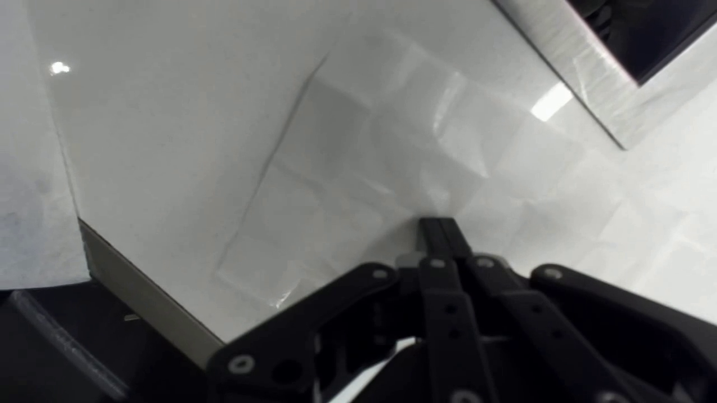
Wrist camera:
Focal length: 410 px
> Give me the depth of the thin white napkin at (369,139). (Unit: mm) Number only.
164
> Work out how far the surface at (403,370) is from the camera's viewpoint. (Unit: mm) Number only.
86
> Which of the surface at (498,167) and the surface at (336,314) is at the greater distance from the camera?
surface at (498,167)
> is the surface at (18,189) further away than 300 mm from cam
Nope.
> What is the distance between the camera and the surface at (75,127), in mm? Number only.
170
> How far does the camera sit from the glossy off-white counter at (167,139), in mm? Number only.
169
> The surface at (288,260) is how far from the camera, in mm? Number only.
179
